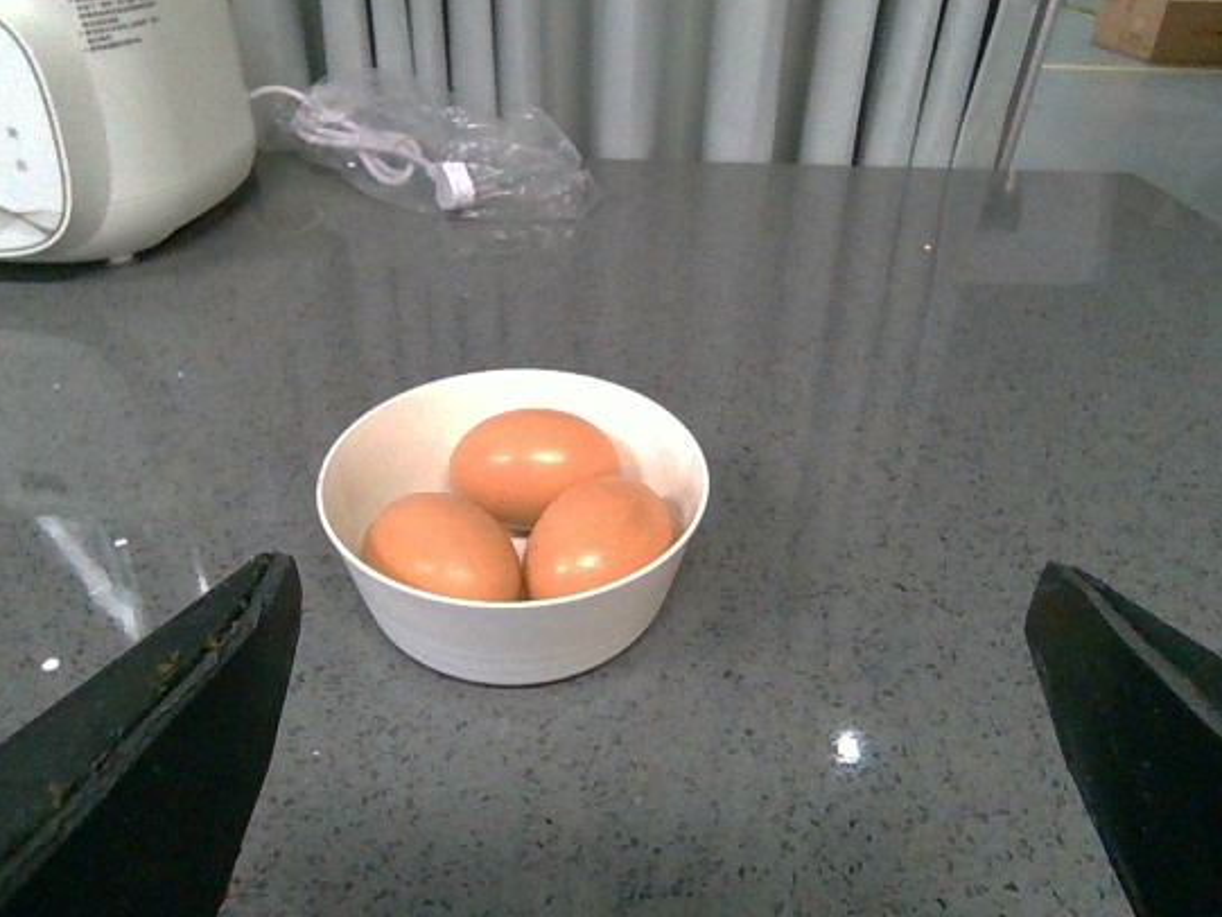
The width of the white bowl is 11.5 centimetres.
